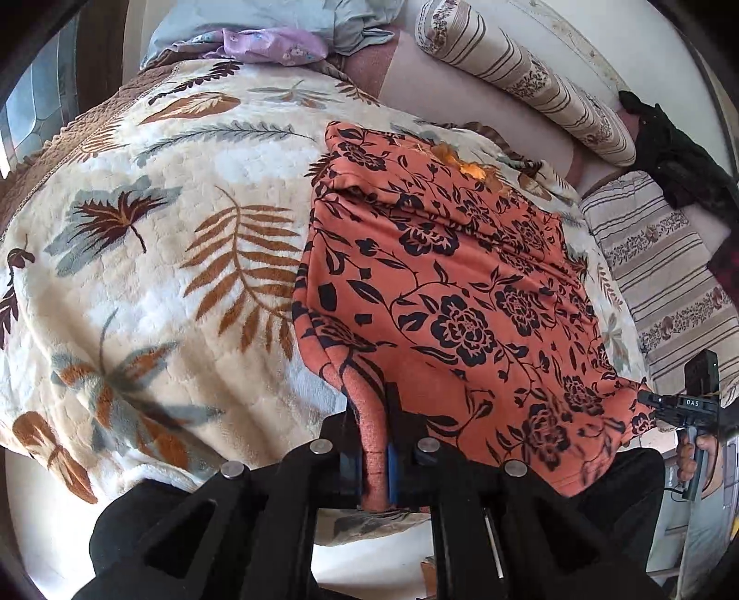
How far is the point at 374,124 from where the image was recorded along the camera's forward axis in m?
0.425

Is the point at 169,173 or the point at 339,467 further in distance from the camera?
the point at 169,173

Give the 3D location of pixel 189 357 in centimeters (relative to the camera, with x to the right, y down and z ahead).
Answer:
(-11.2, 2.5, 15.1)

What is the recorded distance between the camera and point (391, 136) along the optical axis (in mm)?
388

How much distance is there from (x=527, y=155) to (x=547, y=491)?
32.86 inches

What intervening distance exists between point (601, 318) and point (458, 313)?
0.390 meters

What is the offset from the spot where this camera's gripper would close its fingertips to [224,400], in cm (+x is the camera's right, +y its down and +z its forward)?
(-8.7, 1.6, 2.1)

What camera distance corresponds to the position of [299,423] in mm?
168

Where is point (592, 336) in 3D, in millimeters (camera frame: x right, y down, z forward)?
(363, 30, 354)

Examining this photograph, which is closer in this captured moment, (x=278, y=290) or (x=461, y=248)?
(x=278, y=290)

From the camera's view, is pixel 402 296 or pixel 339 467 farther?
pixel 402 296

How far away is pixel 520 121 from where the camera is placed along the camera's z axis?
1.782ft

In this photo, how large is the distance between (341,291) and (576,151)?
0.943 metres

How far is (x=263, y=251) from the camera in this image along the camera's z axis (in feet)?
0.706

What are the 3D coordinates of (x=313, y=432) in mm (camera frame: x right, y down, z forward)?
(-35, 74, 169)

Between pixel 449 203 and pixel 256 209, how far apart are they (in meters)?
0.241

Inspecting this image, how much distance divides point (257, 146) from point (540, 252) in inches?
16.83

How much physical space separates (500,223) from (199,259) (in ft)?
1.269

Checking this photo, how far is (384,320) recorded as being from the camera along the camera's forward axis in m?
0.224

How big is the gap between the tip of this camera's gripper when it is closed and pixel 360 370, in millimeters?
19

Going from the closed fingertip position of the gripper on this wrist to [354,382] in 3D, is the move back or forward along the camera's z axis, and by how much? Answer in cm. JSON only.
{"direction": "back", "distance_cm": 2.0}

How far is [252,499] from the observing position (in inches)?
2.42

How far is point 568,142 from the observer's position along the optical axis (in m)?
0.586

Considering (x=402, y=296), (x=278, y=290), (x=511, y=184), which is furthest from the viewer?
(x=511, y=184)

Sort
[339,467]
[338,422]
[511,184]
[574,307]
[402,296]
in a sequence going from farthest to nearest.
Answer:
1. [511,184]
2. [574,307]
3. [402,296]
4. [338,422]
5. [339,467]

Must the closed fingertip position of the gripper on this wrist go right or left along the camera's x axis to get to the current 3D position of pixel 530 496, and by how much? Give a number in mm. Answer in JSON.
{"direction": "right", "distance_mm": 43}

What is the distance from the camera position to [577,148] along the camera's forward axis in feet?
1.982
